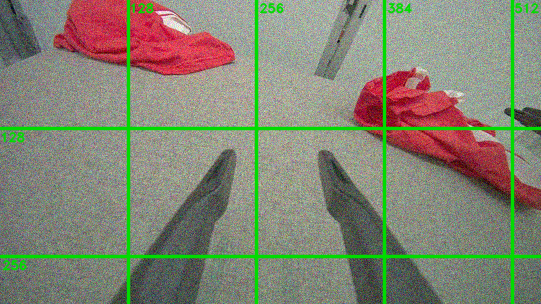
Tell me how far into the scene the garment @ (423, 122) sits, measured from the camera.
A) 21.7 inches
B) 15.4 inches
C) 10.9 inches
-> C)
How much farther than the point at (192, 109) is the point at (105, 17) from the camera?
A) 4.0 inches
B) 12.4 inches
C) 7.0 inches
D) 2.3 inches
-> D)
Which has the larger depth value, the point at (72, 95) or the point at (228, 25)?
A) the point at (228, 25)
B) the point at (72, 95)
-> A)
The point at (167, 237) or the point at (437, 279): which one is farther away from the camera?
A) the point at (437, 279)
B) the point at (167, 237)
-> A)
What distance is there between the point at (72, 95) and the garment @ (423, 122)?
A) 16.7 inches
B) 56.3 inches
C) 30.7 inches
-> A)
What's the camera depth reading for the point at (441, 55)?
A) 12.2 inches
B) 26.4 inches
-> B)
